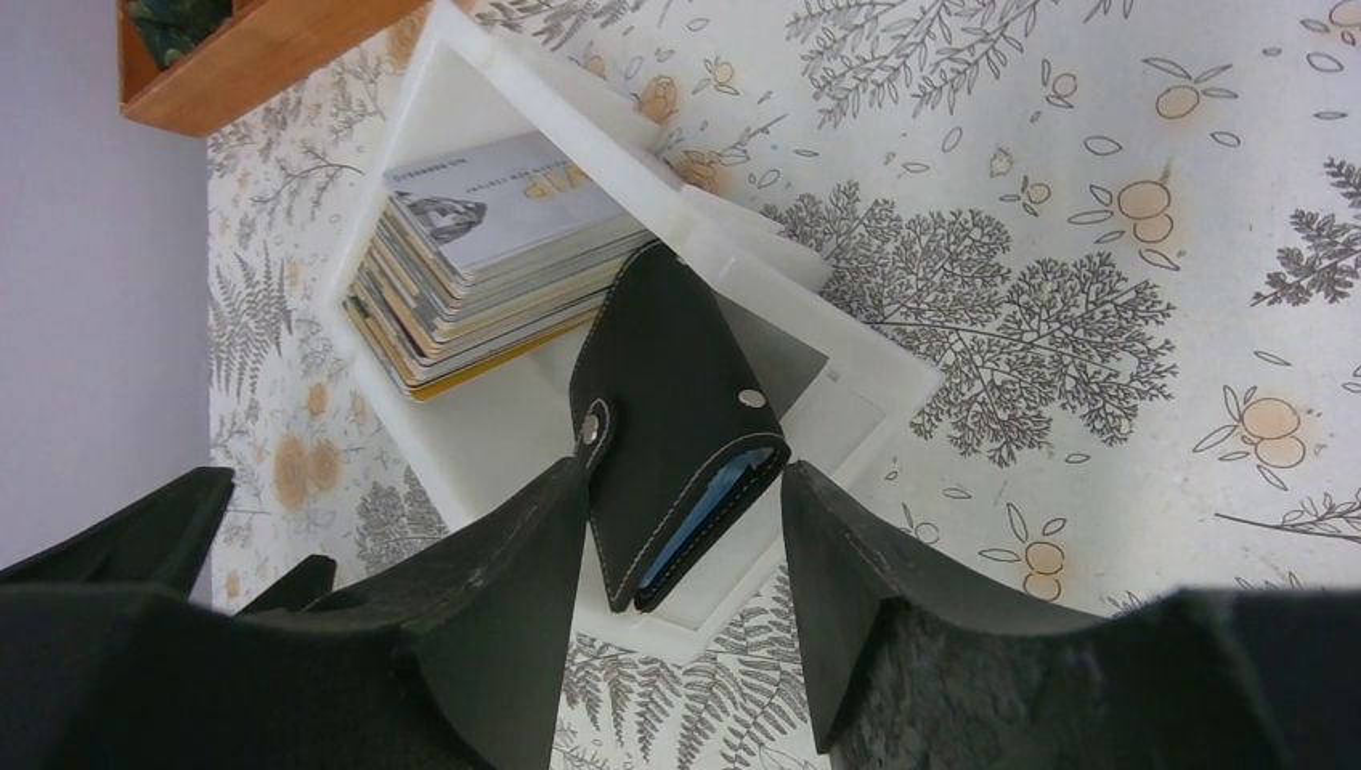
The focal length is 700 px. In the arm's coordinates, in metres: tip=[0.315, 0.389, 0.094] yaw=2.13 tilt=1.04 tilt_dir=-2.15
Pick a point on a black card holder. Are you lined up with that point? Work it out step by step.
Black card holder: pixel (682, 448)
Spot straight below the gripper: (752, 468)
Gap right in the picture ≈ -0.020 m
Gap up in the picture ≈ 0.004 m
Picture right, in the arm's axes = (cos(yaw), sin(yaw)) = (cos(2.13), sin(2.13)) = (-0.531, 0.848)
Picture up, in the arm's axes = (-sin(yaw), cos(yaw)) = (-0.848, -0.531)
Move = gap right * picture right + gap up * picture up = -0.020 * (-0.531, 0.848) + 0.004 * (-0.848, -0.531) = (0.007, -0.019) m
Target = tip + move = (0.315, 0.389) + (0.007, -0.019) = (0.322, 0.370) m
Length of the move = sqrt(0.007^2 + (-0.019)^2) = 0.02025 m
Lined up (within 0.02 m)? 0.02025 >= 0.02, so no
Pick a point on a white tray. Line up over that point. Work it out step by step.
White tray: pixel (517, 440)
Spot straight below the gripper: (752, 468)
Gap right in the picture ≈ -0.102 m
Gap up in the picture ≈ 0.003 m
Picture right, in the arm's axes = (cos(yaw), sin(yaw)) = (cos(2.13), sin(2.13)) = (-0.531, 0.848)
Picture up, in the arm's axes = (-sin(yaw), cos(yaw)) = (-0.848, -0.531)
Move = gap right * picture right + gap up * picture up = -0.102 * (-0.531, 0.848) + 0.003 * (-0.848, -0.531) = (0.052, -0.088) m
Target = tip + move = (0.315, 0.389) + (0.052, -0.088) = (0.367, 0.301) m
Length of the move = sqrt(0.052^2 + (-0.088)^2) = 0.102 m
Lined up to begin with (within 0.02 m)? 0.102 >= 0.02, so no
